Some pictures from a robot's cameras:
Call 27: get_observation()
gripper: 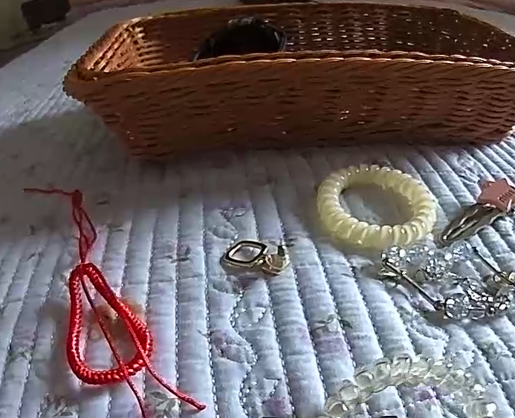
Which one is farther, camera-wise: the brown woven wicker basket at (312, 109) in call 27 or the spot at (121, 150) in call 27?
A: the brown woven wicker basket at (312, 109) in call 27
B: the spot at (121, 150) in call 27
B: the spot at (121, 150) in call 27
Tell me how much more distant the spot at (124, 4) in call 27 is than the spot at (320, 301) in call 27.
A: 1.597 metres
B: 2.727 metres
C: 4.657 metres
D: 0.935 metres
D: 0.935 metres
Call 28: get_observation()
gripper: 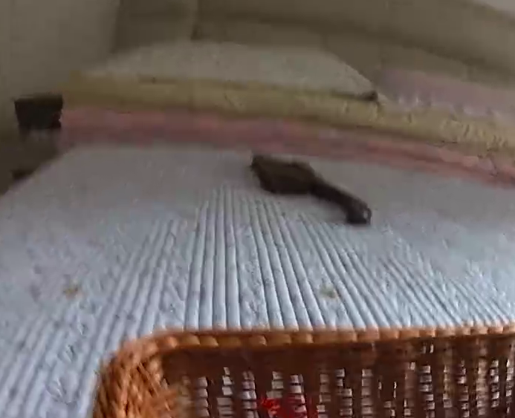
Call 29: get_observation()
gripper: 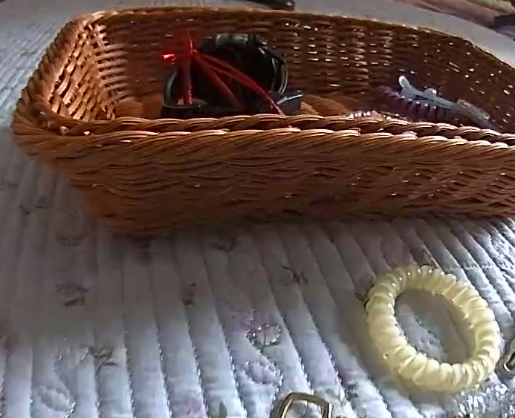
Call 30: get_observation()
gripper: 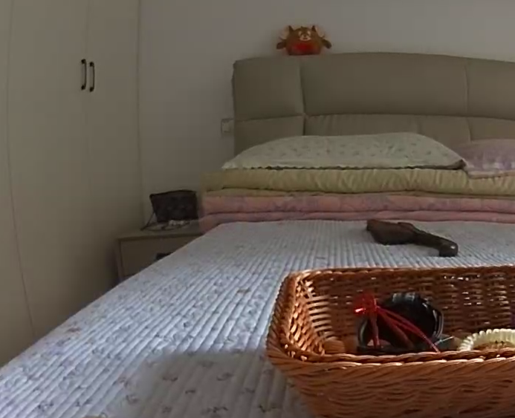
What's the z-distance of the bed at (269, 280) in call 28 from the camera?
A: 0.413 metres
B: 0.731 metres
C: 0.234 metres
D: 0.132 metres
A: 0.413 metres
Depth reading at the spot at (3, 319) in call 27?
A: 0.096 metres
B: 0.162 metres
B: 0.162 metres
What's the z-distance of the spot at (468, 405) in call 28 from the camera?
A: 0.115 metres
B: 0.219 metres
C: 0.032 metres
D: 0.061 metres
B: 0.219 metres
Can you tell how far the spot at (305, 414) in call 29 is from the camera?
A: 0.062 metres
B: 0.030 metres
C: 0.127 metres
C: 0.127 metres
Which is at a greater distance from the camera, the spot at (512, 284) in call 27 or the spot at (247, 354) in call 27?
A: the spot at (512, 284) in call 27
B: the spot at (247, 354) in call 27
A: the spot at (512, 284) in call 27
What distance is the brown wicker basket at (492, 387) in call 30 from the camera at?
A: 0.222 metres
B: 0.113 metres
A: 0.222 metres
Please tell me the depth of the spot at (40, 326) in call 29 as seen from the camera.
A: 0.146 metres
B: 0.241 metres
A: 0.146 metres
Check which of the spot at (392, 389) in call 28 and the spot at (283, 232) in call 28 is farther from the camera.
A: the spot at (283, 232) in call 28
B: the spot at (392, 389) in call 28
A: the spot at (283, 232) in call 28
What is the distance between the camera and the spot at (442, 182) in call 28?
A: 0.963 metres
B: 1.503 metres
A: 0.963 metres
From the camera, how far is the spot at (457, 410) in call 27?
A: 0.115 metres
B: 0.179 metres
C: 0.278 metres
A: 0.115 metres
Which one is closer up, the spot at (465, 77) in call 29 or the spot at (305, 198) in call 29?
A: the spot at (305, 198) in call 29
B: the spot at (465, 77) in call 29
A: the spot at (305, 198) in call 29
